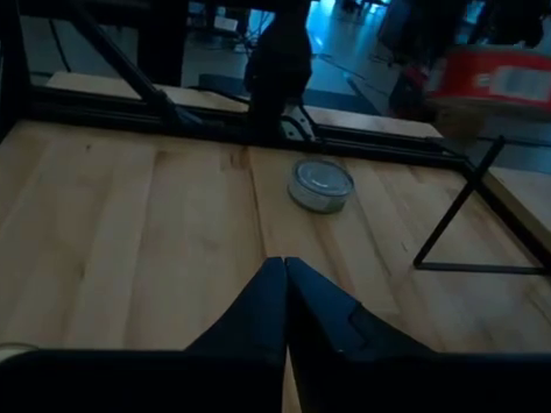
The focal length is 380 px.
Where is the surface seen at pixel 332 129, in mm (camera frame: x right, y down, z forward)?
(97, -132, 664)

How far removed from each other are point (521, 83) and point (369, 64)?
12.546ft

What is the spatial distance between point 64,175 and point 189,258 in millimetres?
199

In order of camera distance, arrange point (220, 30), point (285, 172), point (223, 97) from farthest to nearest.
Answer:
point (220, 30)
point (223, 97)
point (285, 172)

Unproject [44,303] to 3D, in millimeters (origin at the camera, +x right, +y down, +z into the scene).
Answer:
(-199, 83, 309)

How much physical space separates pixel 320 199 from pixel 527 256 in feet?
0.98

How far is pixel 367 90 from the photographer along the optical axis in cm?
335.5

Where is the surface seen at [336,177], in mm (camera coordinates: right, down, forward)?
(81, -40, 524)

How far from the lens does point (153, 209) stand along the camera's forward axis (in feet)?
1.43

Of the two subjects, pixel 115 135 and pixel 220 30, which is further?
pixel 220 30

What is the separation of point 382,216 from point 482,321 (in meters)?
0.17

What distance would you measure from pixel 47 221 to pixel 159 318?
6.64 inches

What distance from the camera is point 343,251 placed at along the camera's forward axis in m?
0.46

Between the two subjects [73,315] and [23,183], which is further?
[23,183]

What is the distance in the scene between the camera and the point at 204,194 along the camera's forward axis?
1.573 ft

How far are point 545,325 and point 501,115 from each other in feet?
1.03

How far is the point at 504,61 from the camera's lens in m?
0.24

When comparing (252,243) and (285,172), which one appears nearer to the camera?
(252,243)

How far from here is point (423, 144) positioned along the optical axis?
70.7cm

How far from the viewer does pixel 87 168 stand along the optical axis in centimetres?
46.5

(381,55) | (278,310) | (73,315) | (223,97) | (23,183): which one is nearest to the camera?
(278,310)

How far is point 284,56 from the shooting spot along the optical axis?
20.26 inches

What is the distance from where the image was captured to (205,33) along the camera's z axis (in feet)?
11.08
